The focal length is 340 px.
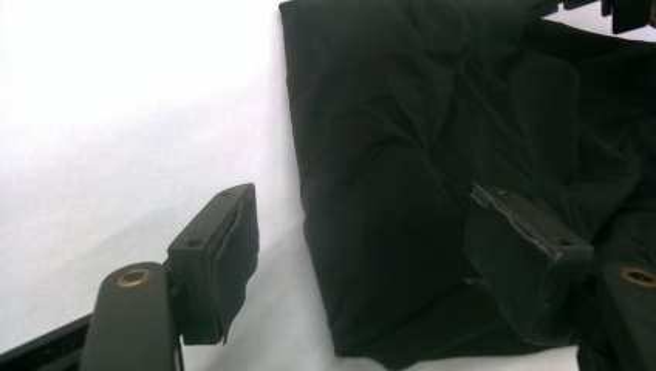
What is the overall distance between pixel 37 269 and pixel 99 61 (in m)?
0.104

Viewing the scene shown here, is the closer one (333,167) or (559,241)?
(559,241)

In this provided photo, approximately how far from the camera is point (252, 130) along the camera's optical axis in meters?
0.162

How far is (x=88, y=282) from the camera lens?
0.372ft

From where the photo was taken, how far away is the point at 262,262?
0.130m

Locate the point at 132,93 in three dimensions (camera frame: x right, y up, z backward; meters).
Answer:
(-0.093, 0.044, -0.157)

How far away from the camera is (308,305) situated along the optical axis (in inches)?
4.92

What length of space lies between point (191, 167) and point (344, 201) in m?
0.069

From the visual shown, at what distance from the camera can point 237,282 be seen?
7.7 cm

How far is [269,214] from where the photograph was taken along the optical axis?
0.141 m

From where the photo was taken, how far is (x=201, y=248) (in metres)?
0.064

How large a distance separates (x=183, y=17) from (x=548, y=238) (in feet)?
0.687

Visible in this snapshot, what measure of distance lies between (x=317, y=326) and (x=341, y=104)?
0.099 meters

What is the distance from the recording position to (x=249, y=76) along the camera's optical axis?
18.1 cm

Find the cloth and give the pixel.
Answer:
[403, 115]

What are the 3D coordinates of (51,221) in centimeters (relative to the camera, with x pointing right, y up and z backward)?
(-10.0, -1.3, -12.0)

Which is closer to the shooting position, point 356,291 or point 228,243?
point 228,243

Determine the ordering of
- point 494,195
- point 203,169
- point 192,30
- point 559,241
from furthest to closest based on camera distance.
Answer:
point 192,30, point 203,169, point 494,195, point 559,241
